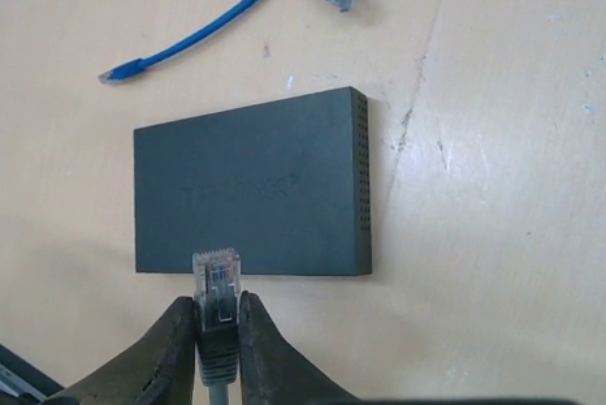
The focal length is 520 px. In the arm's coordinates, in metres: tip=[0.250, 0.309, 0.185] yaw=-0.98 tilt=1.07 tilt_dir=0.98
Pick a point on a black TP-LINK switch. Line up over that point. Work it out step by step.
Black TP-LINK switch: pixel (267, 180)
Spot straight below the gripper: (396, 293)
Error right in the image ≈ -0.061 m
Error up in the image ≈ 0.065 m
Image right, in the arm's axes = (cos(yaw), sin(yaw)) = (cos(-0.98), sin(-0.98)) = (0.557, -0.830)
Image up, in the arm's axes = (-sin(yaw), cos(yaw)) = (0.830, 0.557)
Move = error right · image right + error up · image up = -0.061 · (0.557, -0.830) + 0.065 · (0.830, 0.557) = (0.020, 0.087) m
Target = tip + move = (0.250, 0.309) + (0.020, 0.087) = (0.270, 0.396) m
Length of the move = √(0.020² + 0.087²) = 0.089 m
Already lined up (within 0.02 m)? 0.089 ≥ 0.02, so no
